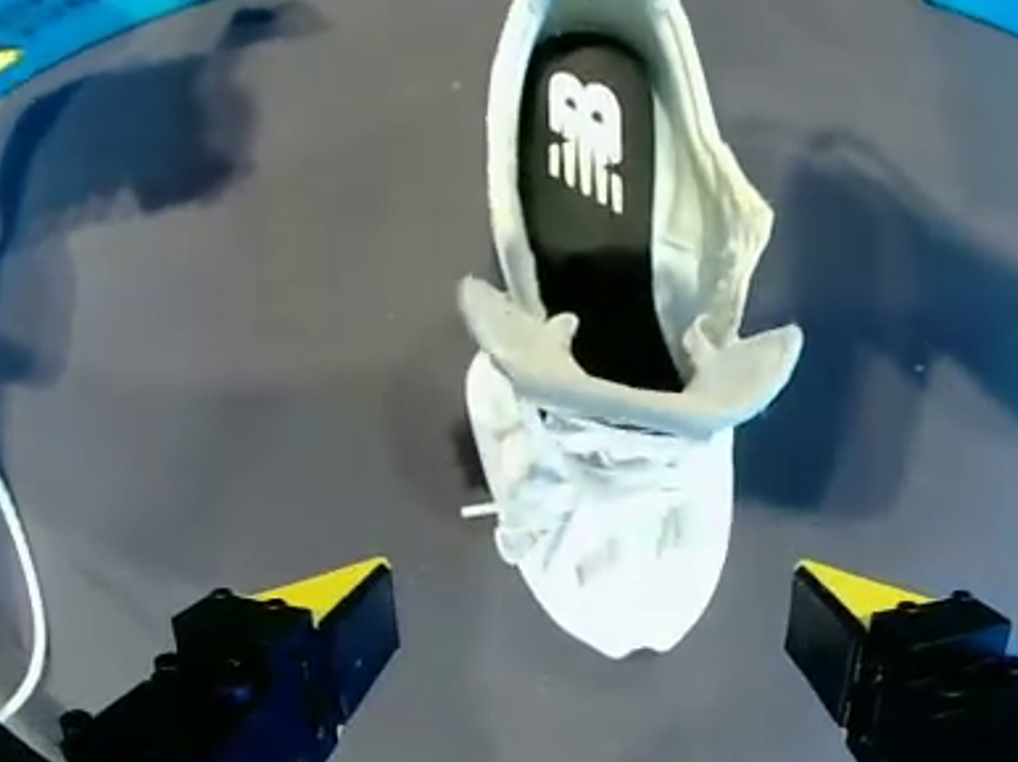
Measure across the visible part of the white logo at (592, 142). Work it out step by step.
Actual span ~ 2.8 cm
Edges: (552, 142), (621, 142)
Span in the image = 621 - 552 = 69 px
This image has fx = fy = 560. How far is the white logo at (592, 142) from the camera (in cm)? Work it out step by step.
Distance = focal length * actual span / span in the image = 560 * 2.8 / 69 = 22.7 cm
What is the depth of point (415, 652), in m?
0.261
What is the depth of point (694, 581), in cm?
21.1
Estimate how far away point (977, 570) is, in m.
0.287
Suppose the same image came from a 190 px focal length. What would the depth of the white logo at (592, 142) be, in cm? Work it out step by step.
Distance = focal length * actual span / span in the image = 190 * 2.8 / 69 = 7.7 cm
